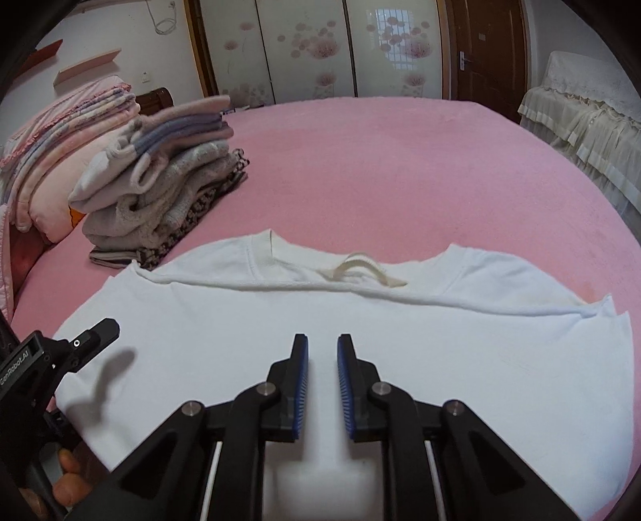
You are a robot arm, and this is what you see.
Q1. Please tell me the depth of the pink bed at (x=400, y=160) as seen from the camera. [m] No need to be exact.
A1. 0.34

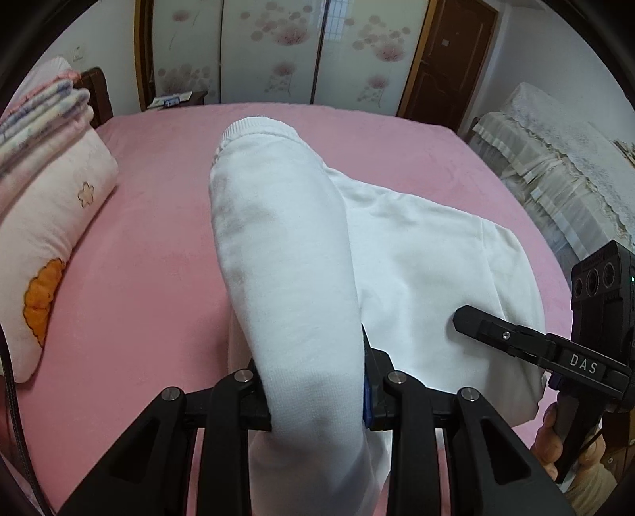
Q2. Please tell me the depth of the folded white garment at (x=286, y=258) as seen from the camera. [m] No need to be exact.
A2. 0.10

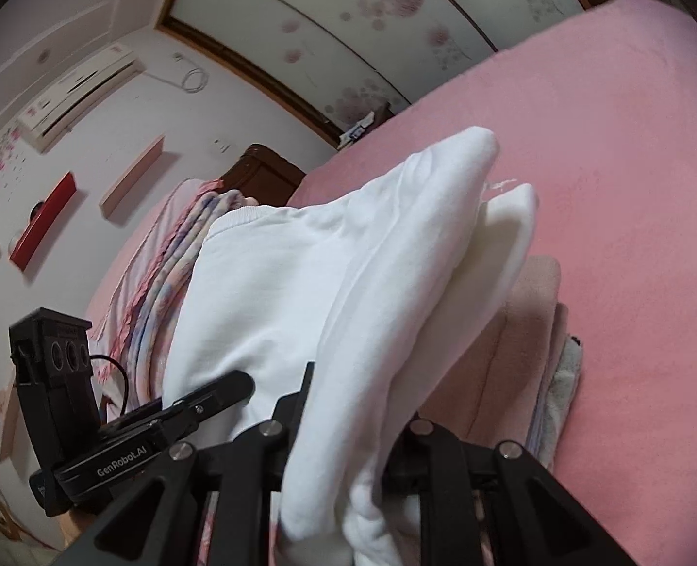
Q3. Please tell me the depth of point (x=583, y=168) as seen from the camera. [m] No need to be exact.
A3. 0.32

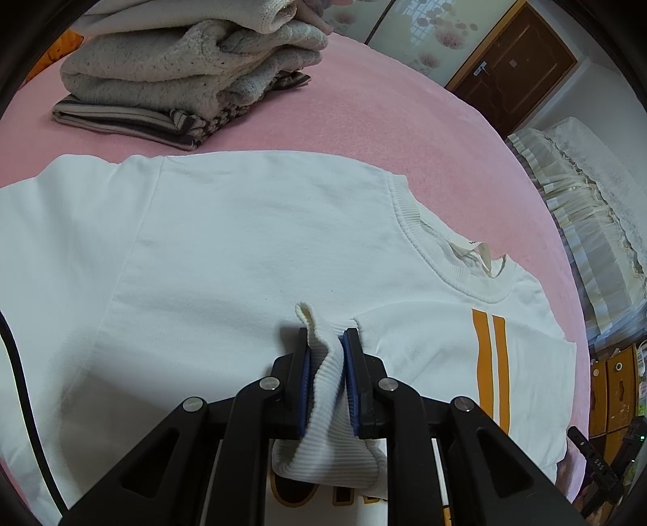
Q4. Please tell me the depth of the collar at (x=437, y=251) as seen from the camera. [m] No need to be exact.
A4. 0.17

